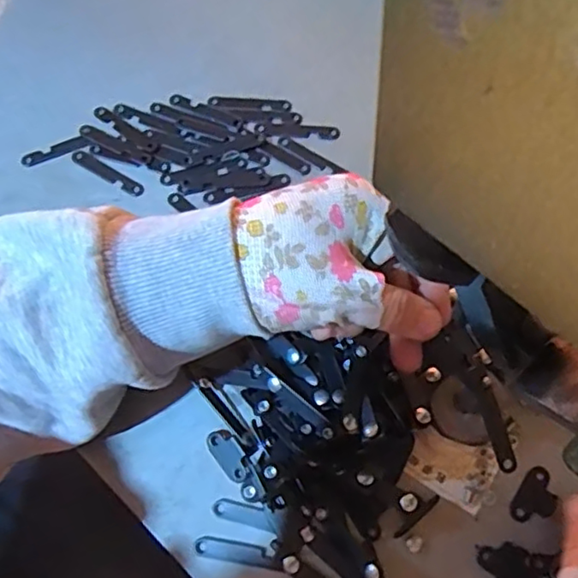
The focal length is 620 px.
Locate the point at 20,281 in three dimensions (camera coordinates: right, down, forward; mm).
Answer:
(-113, -3, 275)

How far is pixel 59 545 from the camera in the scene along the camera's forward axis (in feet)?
1.841

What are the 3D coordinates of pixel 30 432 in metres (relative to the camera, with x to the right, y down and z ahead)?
(-0.120, 0.068, 0.304)

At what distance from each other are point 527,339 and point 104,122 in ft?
1.005

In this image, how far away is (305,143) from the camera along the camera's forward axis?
1.279 ft

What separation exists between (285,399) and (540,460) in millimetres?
134

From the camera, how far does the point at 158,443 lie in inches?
12.99

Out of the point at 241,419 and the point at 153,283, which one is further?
the point at 241,419

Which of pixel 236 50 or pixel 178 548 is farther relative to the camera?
pixel 236 50

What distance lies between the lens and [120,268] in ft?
0.861

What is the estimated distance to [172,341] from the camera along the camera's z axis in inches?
10.86

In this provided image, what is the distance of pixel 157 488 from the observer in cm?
32.2

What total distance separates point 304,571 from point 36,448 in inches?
5.63

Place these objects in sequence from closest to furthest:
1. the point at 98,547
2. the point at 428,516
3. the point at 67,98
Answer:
1. the point at 428,516
2. the point at 67,98
3. the point at 98,547

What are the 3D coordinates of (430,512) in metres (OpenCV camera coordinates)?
(0.071, 0.112, 0.304)

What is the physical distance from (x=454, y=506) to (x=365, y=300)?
0.123 m

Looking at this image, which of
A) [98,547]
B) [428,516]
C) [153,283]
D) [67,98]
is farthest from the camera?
[98,547]

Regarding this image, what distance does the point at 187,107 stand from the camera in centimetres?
40.2

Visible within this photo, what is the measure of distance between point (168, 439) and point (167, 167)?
162mm

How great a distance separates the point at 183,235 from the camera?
10.44 inches

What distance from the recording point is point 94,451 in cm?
32.8

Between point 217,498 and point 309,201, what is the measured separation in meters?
0.157

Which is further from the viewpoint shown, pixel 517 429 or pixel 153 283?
pixel 517 429
